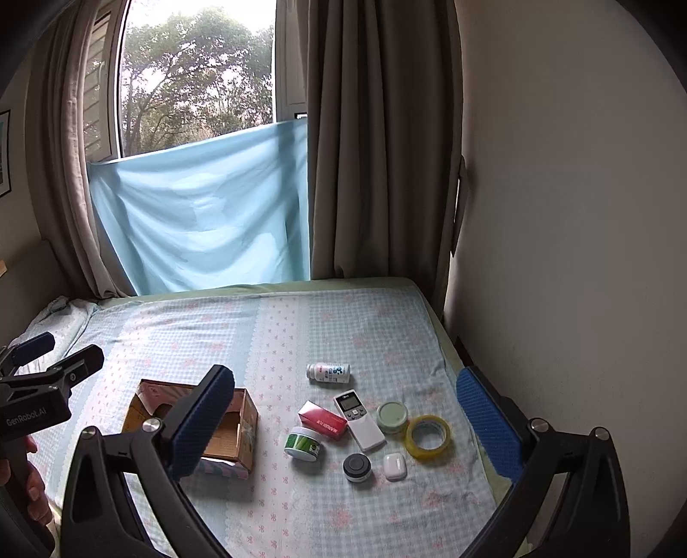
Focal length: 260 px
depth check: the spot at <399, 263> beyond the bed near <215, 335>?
Yes

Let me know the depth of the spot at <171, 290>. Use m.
1.271 m or so.

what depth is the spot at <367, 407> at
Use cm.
I'd say 59.4 cm.

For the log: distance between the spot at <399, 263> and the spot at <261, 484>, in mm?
Estimated: 928 mm.

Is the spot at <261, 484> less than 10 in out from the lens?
No

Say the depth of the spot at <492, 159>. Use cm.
Depth: 65.9 cm.

